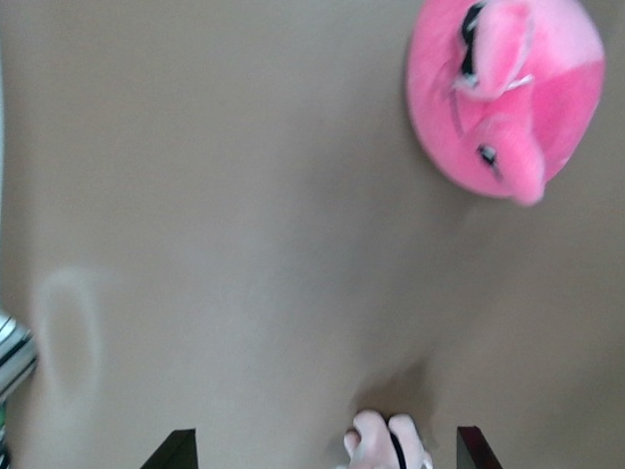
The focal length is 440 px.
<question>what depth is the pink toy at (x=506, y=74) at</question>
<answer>26.1cm</answer>
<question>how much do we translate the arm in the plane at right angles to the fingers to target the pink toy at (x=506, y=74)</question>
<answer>10.2cm to the right / 16.7cm up</answer>
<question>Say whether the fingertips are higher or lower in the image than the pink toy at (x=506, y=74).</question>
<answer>lower</answer>
